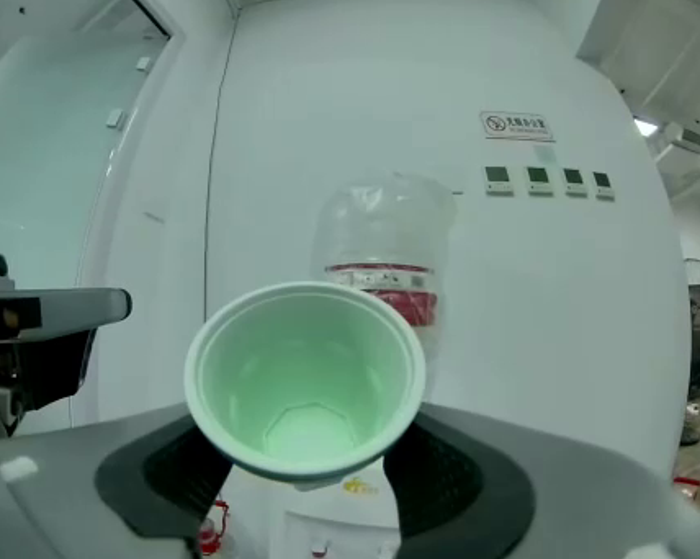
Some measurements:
far object the cup at [305, 381] vs the spot at [421, 67] = spot at [421, 67]
depth offset the spot at [357, 245] relative to the spot at [84, 313] (inches) = 13.1
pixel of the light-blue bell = No light-blue bell in view
dist the spot at [509, 293] to the spot at [445, 149] (inches) = 18.7
